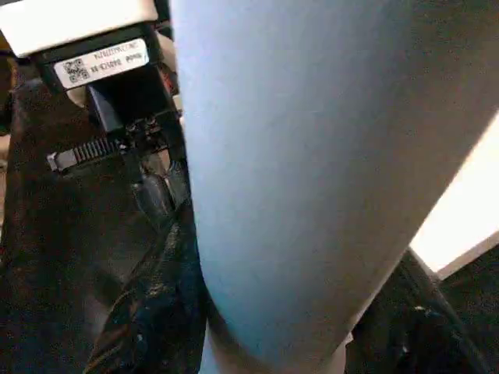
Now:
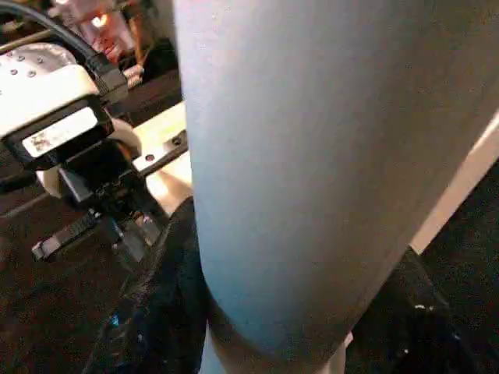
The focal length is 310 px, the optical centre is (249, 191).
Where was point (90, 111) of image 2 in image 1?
[141, 45]
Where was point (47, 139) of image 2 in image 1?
[84, 68]
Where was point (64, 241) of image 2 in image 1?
[81, 159]
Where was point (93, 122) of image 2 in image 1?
[141, 62]
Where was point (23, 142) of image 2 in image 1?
[55, 66]
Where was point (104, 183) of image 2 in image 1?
[137, 119]
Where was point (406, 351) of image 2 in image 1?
on the gripper
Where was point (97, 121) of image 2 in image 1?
[146, 61]
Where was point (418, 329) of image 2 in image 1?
on the gripper
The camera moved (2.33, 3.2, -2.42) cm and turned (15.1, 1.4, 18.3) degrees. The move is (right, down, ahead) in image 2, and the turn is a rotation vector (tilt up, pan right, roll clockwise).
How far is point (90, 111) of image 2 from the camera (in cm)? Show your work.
Same point in image 1: (141, 45)
Lens distortion: small
Corrected for the turn = (141, 45) rotated by (-15.1, -1.4, -18.3) degrees = (114, 172)
Parallax in y = 172 − 111 = 61 px
Pixels from centre = 172 − 191 = -19 px
Depth = (focal length × move down − pixels from centre × move ahead) / parallax = (310 × 3.2 − (-19) × (-2.42)) / 61 = (992 − 45.98) / 61 = 946.02 / 61 = 15.5 cm
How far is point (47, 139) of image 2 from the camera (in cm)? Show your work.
Same point in image 1: (84, 68)
Lens distortion: small
Corrected for the turn = (84, 68) rotated by (-15.1, -1.4, -18.3) degrees = (65, 209)
Parallax in y = 209 − 139 = 70 px
Pixels from centre = 209 − 191 = 18 px
Depth = (focal length × move down − pixels from centre × move ahead) / parallax = (310 × 3.2 − 18 × (-2.42)) / 70 = (992 − (-43.56)) / 70 = 1035.56 / 70 = 14.8 cm
